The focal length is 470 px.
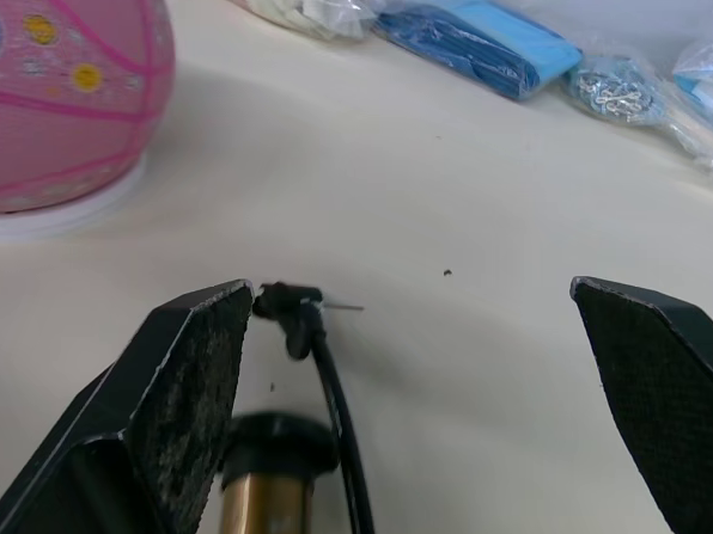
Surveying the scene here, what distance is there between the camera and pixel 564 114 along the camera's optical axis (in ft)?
1.515

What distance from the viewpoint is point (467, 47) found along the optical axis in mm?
448

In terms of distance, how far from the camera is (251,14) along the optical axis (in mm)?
504

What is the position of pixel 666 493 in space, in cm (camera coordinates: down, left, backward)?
(3.5, -4.8, -7.1)

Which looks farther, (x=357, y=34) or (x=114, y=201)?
(x=357, y=34)

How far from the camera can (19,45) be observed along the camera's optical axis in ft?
0.564

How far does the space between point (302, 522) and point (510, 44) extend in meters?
0.427

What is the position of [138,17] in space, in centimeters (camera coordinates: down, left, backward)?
(-10.8, 9.4, -20.2)

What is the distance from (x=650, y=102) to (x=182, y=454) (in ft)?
1.627

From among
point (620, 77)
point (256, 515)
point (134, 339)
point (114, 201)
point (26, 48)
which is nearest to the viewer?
point (134, 339)

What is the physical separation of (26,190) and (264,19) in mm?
374

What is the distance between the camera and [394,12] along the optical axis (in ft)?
1.569

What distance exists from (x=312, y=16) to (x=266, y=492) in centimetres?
42.8

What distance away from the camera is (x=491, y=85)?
453mm

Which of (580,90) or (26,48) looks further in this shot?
(580,90)

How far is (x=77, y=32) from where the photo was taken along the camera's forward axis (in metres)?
0.184

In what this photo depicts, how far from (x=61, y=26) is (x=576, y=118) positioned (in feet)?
1.425

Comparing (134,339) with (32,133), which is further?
(32,133)

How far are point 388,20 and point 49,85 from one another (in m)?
0.385

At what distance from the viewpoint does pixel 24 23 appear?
17.2 centimetres

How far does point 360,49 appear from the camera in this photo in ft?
1.598

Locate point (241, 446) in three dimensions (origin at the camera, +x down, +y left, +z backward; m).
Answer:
(0.058, 0.037, -0.153)

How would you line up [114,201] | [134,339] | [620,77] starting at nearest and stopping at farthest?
[134,339], [114,201], [620,77]
